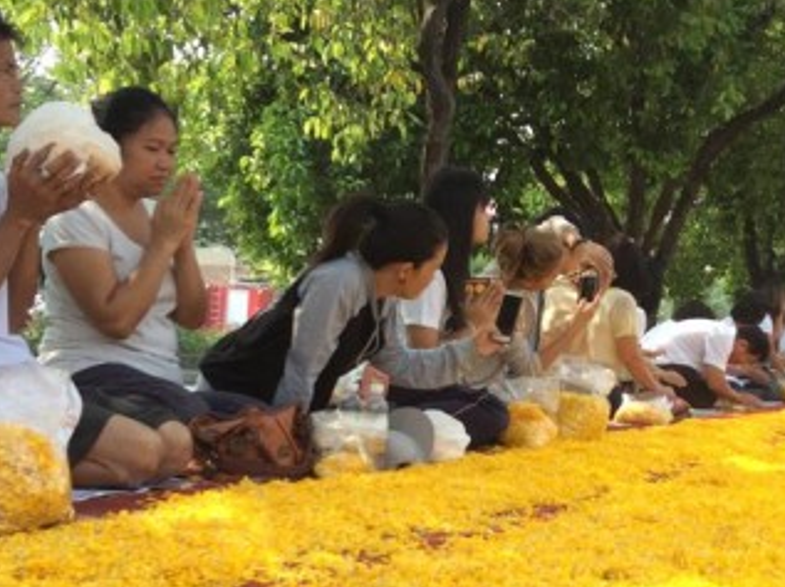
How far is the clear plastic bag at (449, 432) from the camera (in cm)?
505.7
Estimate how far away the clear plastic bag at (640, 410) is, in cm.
758.2
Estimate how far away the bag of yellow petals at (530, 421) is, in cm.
574.6
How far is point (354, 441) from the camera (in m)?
4.52
